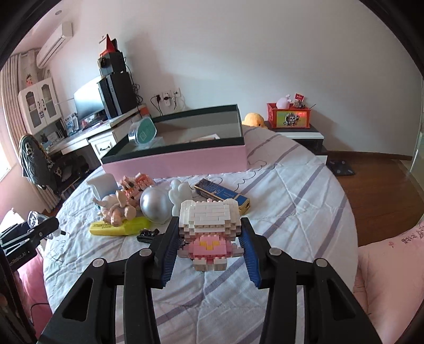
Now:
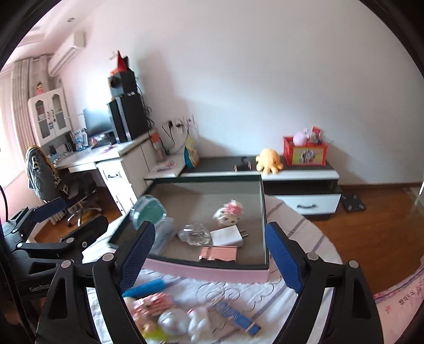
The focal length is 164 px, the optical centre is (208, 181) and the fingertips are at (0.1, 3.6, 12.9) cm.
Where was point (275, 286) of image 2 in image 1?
[257, 172]
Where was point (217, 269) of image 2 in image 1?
[197, 149]
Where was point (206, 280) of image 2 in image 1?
[189, 174]
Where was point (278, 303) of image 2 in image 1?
[262, 184]
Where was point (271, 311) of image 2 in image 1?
[256, 190]
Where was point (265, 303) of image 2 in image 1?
[248, 184]
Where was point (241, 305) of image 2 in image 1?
[224, 186]
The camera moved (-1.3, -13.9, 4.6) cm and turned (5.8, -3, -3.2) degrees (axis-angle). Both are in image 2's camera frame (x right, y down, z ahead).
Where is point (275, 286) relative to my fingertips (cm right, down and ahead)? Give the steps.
Same point in image 1: (257, 172)
Lens distortion: too large to triangulate
Depth ≈ 18.8 cm
Right of the camera ≈ 9.7 cm
Down from the camera ≈ 15.4 cm
From the fingertips = (right, down, depth) - fingertips = (9.7, 15.4, 18.8) - (0.1, 3.6, 12.9) = (9.6, 11.8, 5.9) cm
If I closed now, would that point be between the fingertips? no
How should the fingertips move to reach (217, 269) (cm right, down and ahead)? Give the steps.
Same point in image 1: (197, 149)
Lens distortion: too large to triangulate
Depth ≈ 19.4 cm
Right of the camera ≈ 1.2 cm
Down from the camera ≈ 11.6 cm
From the fingertips = (right, down, depth) - fingertips = (1.2, 11.6, 19.4) - (0.1, 3.6, 12.9) = (1.1, 8.0, 6.5) cm
If I closed now, would that point be between the fingertips? no
